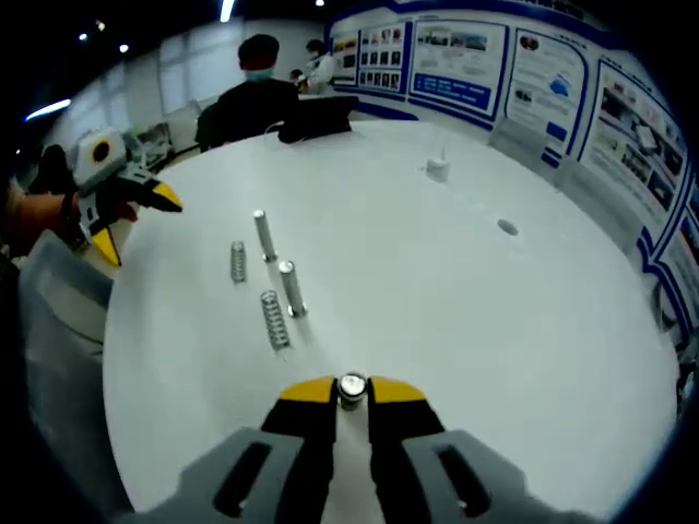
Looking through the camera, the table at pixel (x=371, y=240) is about 26 cm away.
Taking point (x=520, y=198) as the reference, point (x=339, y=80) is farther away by 270 cm.
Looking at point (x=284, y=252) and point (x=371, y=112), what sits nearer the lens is point (x=284, y=252).
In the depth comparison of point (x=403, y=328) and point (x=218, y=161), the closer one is point (x=403, y=328).
